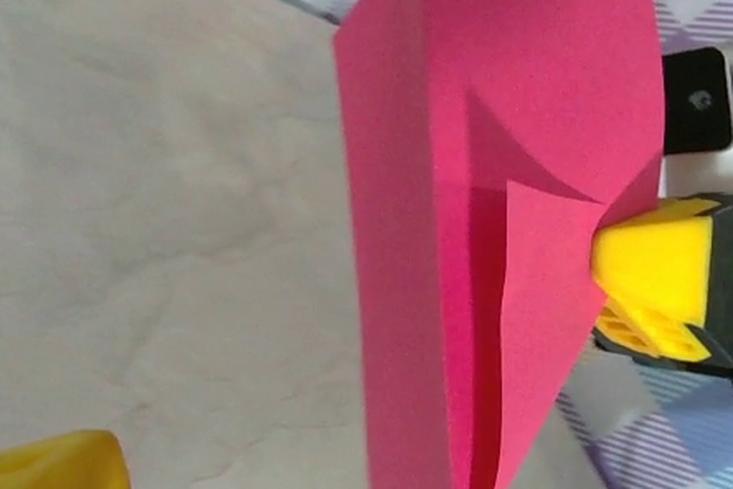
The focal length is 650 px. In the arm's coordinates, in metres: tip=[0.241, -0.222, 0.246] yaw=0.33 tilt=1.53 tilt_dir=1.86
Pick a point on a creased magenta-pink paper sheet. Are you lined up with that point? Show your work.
Creased magenta-pink paper sheet: pixel (499, 75)
Spot straight below the gripper: below the picture
Gap right in the picture ≈ -0.006 m
Gap up in the picture ≈ 0.115 m
Picture right, in the arm's axes = (cos(yaw), sin(yaw)) = (cos(0.33), sin(0.33)) = (0.946, 0.324)
Picture up, in the arm's axes = (-sin(yaw), cos(yaw)) = (-0.324, 0.946)
Move = gap right × picture right + gap up × picture up = -0.006 × (0.946, 0.324) + 0.115 × (-0.324, 0.946) = (-0.043, 0.107) m
Goal = tip + move = (0.241, -0.222) + (-0.043, 0.107) = (0.198, -0.115) m
Distance to move = √((-0.043)² + 0.107²) = 0.115 m
Lined up (within 0.02 m)? 0.115 ≥ 0.02, so no
